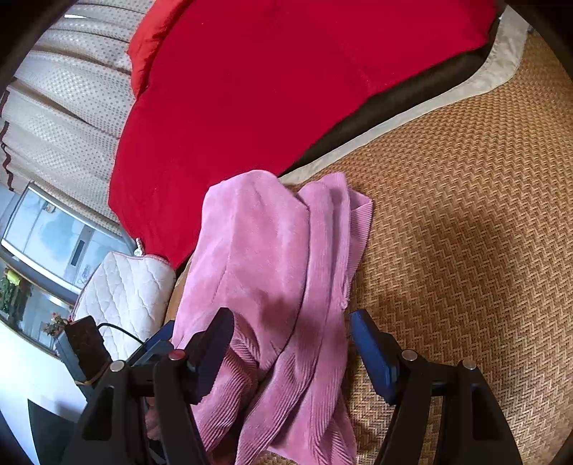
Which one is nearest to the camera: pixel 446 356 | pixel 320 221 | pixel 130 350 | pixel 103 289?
pixel 446 356

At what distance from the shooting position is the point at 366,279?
0.172 metres

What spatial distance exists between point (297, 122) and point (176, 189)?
37.8 centimetres

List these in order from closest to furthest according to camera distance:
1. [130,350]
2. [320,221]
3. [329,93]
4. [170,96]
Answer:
[320,221] → [329,93] → [170,96] → [130,350]

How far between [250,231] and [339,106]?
0.220 metres

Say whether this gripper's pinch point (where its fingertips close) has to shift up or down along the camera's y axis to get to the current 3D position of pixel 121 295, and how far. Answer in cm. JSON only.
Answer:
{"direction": "down", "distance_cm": 15.3}

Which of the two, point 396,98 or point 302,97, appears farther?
point 302,97

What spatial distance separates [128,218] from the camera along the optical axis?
0.754 meters

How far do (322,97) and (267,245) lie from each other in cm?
23.6

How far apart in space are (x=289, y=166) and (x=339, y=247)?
0.231 meters

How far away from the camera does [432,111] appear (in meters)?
0.181

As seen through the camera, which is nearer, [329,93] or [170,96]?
[329,93]

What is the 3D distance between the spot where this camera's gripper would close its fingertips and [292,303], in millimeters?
24

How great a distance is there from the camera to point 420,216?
155 millimetres

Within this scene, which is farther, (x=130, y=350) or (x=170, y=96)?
(x=130, y=350)

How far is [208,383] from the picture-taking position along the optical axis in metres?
0.071

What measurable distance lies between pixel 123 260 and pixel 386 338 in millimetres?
1055

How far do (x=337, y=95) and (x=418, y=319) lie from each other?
0.287 m

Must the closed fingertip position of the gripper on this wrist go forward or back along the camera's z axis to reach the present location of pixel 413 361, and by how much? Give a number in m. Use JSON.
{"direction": "back", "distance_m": 0.062}

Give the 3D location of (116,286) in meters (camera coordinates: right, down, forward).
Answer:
(-0.732, 0.159, 0.716)

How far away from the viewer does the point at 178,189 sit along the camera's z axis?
1.664ft

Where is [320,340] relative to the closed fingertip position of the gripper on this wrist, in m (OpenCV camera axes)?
(0.020, 0.024, 0.008)

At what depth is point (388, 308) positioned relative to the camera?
0.481ft

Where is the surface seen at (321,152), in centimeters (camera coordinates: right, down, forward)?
(5.0, -14.9, 31.2)

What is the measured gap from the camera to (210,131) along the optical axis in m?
0.378

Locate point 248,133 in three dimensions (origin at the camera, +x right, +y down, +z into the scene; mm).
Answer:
(-71, -204, 348)

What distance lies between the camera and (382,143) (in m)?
0.222
